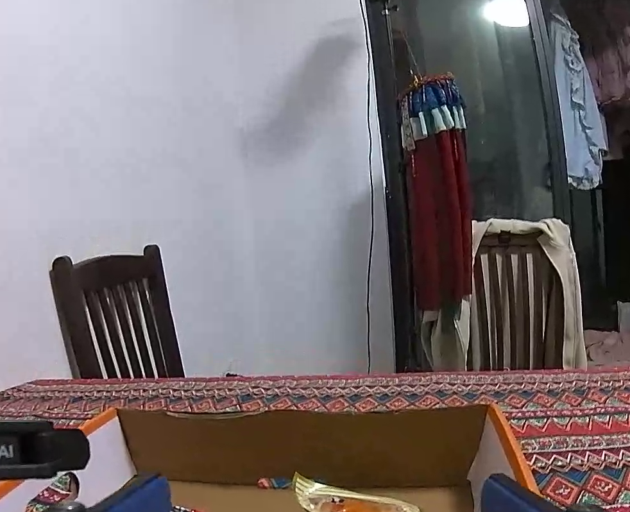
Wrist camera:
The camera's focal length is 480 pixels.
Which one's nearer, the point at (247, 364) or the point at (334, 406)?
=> the point at (334, 406)
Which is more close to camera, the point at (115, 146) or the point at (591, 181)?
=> the point at (115, 146)
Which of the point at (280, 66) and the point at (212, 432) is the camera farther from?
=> the point at (280, 66)
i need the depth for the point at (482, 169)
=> 1.96 m
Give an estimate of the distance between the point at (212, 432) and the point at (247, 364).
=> 1.55 m
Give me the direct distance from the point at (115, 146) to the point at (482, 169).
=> 1.46 m
